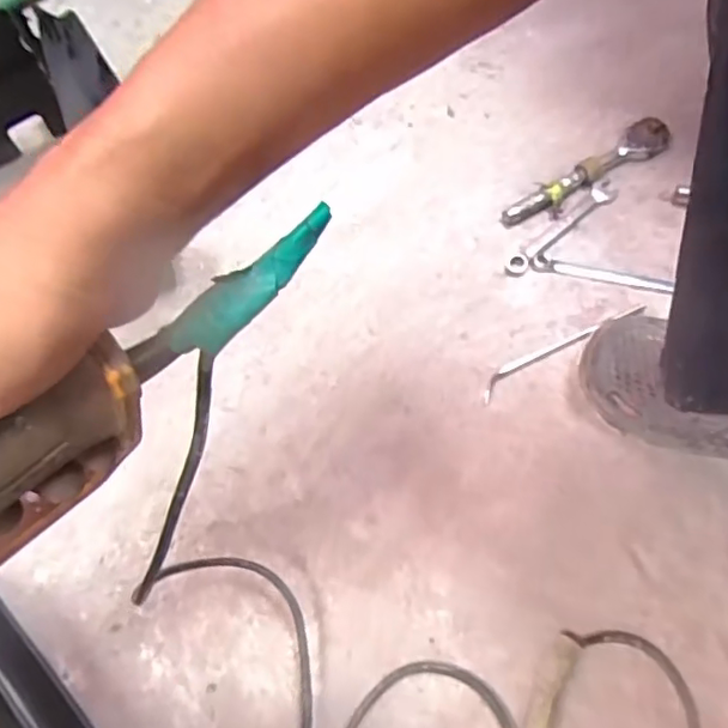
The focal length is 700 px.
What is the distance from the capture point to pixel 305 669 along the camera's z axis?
1.620 feet

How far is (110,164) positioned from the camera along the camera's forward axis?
19.8cm

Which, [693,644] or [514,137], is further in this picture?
[514,137]

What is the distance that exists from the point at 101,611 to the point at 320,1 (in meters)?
0.47

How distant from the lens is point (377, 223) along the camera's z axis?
665mm

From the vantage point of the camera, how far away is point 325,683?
49.7 cm

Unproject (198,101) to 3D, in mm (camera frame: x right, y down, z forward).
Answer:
(-49, -77, 205)

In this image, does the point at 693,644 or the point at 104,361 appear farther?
the point at 693,644

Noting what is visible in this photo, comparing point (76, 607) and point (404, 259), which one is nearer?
point (76, 607)

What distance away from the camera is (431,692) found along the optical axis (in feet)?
1.62

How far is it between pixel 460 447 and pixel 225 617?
22.6 cm

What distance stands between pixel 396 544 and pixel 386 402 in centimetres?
11.7

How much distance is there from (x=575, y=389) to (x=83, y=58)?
1.545 feet

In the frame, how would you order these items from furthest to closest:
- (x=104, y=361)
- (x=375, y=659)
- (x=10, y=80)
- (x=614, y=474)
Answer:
1. (x=10, y=80)
2. (x=614, y=474)
3. (x=375, y=659)
4. (x=104, y=361)

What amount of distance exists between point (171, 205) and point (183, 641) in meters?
0.40

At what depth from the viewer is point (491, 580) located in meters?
0.54

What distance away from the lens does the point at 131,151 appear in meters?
0.20

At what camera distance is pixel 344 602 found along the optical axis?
526 millimetres

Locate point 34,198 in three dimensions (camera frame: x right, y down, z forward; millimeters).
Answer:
(-93, -47, 197)

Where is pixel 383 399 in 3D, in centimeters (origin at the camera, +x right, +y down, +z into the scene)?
(1.7, 3.0, 59.1)

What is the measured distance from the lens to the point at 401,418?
0.58 meters

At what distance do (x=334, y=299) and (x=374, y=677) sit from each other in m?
0.31

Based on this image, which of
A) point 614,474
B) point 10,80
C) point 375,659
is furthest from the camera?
point 10,80
